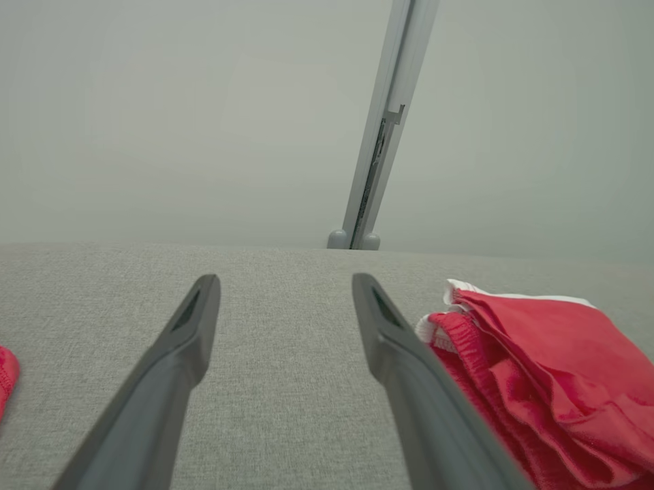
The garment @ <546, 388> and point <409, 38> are 598 millimetres apart.
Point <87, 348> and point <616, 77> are 949 millimetres apart.
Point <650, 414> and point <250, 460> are 196 millimetres apart.
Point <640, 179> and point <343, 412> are 977 millimetres apart.
